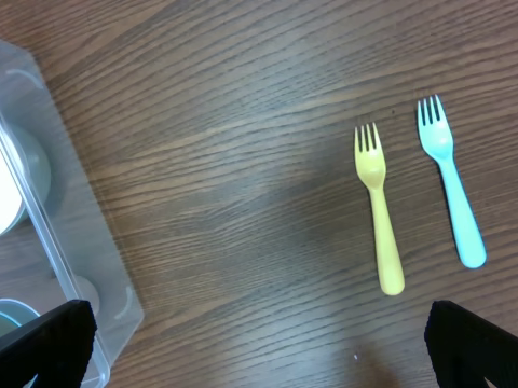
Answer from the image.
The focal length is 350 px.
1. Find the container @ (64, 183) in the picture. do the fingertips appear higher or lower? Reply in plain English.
The fingertips are lower in the picture.
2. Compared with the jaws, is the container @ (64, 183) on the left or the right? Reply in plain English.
For alignment with the container @ (64, 183), the direction of travel is left.
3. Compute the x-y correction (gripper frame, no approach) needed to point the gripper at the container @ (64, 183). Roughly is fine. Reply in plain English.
In the end effector's frame, pointing the fingers straight at the container @ (64, 183) calls for a shift of 7 inches left and 2 inches down.
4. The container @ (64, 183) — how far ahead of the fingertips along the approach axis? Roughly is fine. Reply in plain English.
Only counting the approach direction, the container @ (64, 183) is forward of the fingertip plane by 8 inches.
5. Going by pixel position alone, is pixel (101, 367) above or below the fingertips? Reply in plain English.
Pixel (101, 367) appears below the fingertips in the frame.
